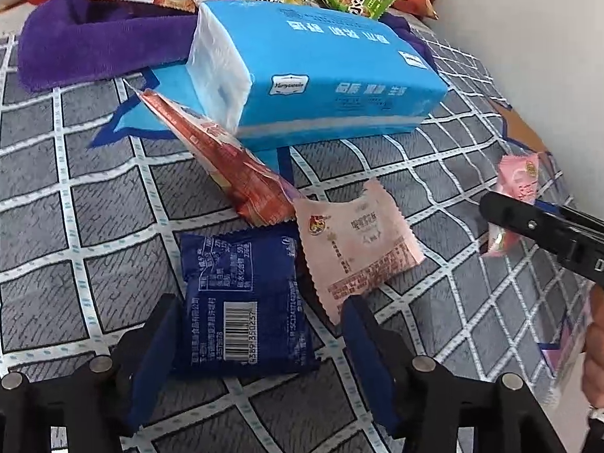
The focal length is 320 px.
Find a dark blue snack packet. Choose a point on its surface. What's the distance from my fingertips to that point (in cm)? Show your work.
Where the fingertips would meet: at (261, 303), depth ≈ 13.1 cm
Dark blue snack packet: at (246, 326), depth ≈ 10.7 cm
Ahead = object depth − fingertip depth = 10.7 − 13.1 = -2.4 cm
Right of the fingertips ≈ -0.5 cm
Down from the fingertips ≈ 0.2 cm
Straight-line distance = √(ahead² + right² + down²) = √((-2.4)² + (-0.5)² + 0.2²) = 2.5 cm
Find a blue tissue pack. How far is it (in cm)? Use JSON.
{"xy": [278, 73], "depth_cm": 13.1}
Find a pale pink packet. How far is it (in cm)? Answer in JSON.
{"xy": [356, 243], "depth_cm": 13.9}
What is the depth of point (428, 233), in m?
0.178
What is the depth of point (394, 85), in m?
0.165
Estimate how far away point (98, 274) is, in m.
0.118
